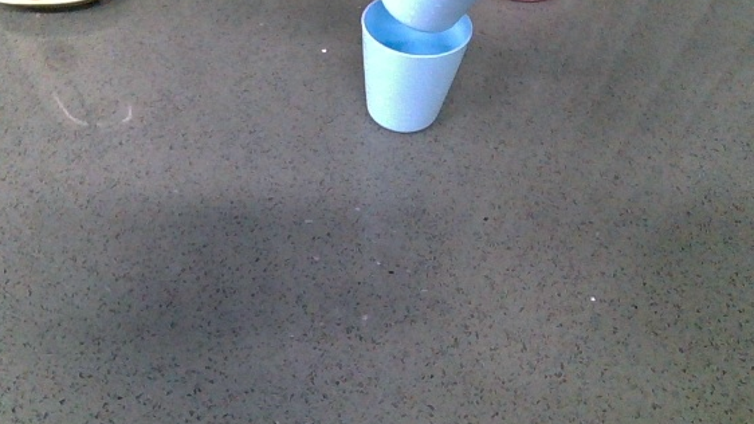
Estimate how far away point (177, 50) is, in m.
0.485
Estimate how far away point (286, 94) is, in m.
0.442
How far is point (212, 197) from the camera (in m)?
0.376
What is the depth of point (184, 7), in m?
0.526
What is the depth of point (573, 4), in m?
0.548
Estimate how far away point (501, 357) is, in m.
0.306
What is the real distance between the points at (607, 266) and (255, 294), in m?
0.232
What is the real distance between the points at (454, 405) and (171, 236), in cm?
20.6
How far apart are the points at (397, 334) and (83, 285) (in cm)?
19.8
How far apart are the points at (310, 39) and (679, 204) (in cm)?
33.0
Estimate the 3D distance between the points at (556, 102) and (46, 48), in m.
0.461
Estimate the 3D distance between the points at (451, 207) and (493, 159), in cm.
6.2
